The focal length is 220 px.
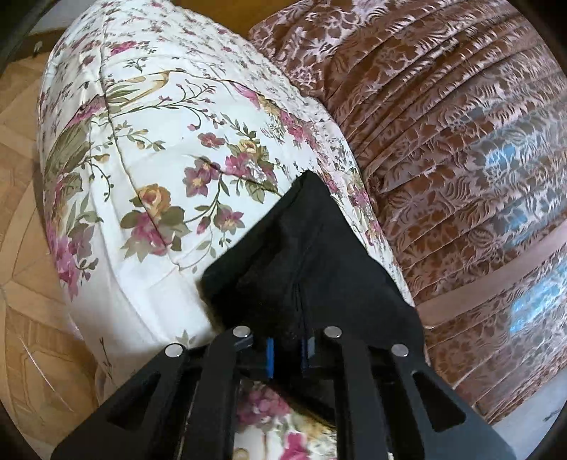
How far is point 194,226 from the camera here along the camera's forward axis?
3.98 inches

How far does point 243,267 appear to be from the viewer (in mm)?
115

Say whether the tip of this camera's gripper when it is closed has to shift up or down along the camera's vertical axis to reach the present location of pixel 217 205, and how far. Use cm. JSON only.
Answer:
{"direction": "up", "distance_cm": 5.3}

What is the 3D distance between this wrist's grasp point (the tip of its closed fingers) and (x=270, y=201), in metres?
0.068

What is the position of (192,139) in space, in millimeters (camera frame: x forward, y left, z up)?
(116, 55, 59)

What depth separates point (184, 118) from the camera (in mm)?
116

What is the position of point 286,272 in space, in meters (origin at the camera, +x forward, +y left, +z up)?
(0.124, -0.002, -0.021)

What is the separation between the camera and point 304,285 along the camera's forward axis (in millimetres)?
141

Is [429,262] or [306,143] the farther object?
[429,262]

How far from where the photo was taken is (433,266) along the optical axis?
57.9 cm

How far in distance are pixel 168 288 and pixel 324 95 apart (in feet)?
2.102

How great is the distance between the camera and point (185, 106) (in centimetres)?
12.0

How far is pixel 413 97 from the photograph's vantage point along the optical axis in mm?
409

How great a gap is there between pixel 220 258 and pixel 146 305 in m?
0.046

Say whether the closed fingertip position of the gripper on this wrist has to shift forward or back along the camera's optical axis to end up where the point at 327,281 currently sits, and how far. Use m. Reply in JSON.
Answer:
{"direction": "forward", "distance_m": 0.029}

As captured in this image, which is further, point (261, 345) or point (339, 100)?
point (339, 100)

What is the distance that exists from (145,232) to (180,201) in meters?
0.025

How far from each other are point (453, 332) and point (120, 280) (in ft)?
3.190

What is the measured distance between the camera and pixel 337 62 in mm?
453

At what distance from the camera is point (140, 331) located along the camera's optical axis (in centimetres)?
6.6

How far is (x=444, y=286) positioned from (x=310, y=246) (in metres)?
0.693

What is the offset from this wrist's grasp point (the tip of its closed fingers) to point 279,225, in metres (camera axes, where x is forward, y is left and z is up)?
(0.018, 0.002, 0.042)

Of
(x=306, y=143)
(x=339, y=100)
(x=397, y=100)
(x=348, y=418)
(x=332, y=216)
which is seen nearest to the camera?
(x=348, y=418)

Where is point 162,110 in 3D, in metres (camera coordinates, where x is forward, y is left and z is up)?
(0.105, 0.076, 0.080)

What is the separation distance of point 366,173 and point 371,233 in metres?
0.219

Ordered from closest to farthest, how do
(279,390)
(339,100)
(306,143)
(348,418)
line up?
(348,418) < (279,390) < (306,143) < (339,100)

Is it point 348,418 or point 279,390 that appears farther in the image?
point 279,390
